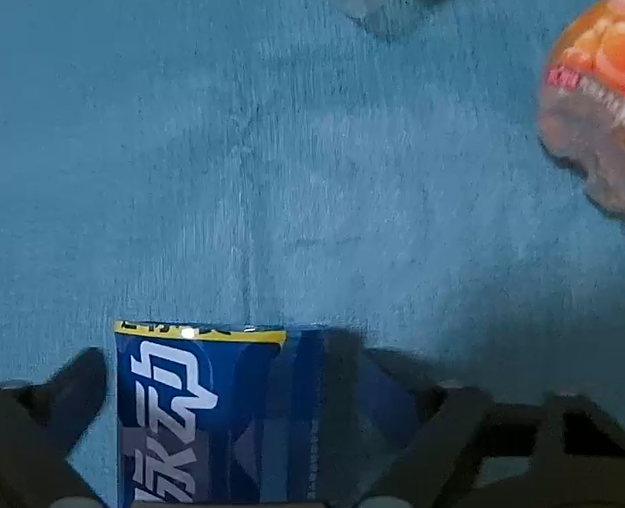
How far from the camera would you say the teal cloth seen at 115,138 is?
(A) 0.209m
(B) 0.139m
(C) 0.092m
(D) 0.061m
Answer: A
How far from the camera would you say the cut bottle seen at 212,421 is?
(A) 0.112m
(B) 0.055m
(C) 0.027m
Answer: A
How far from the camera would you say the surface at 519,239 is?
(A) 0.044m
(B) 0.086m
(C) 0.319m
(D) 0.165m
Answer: D
